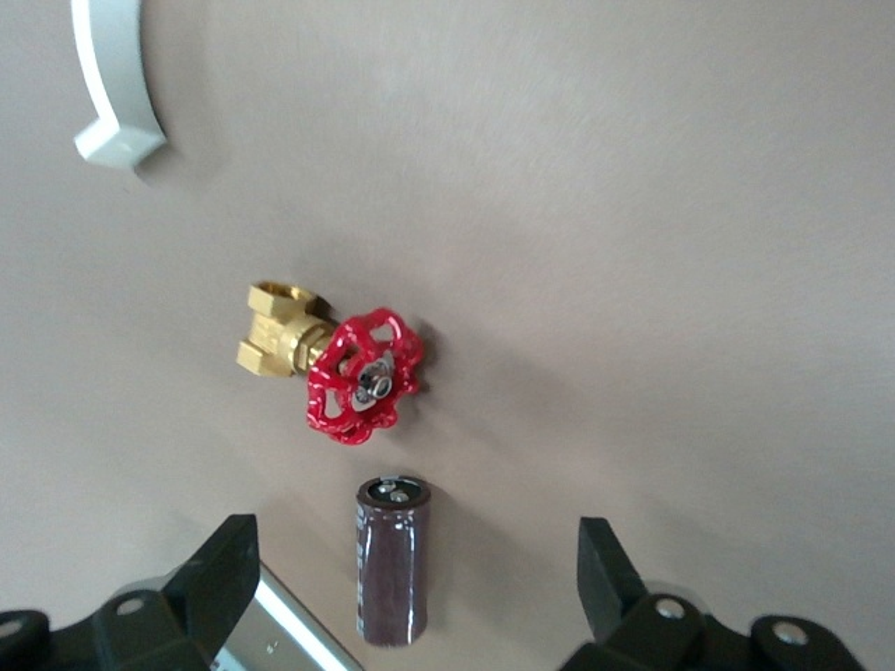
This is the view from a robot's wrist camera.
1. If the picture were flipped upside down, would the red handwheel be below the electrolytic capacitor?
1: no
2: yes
2
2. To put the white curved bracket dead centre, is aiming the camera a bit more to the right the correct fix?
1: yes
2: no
2
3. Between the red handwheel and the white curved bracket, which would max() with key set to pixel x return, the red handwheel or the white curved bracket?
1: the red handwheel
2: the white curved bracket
1
